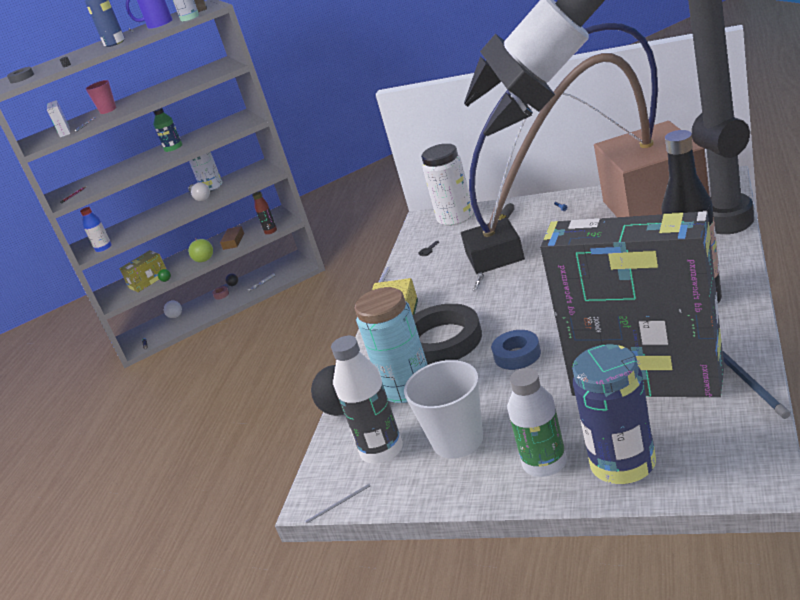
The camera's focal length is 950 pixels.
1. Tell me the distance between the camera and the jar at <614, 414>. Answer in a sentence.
Its depth is about 93.9 cm.
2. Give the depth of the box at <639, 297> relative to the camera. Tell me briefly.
Close to 102.6 cm.
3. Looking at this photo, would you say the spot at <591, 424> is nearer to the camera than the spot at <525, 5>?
Yes
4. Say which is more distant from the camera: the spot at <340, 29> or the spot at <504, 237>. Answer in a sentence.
It's the spot at <340, 29>.
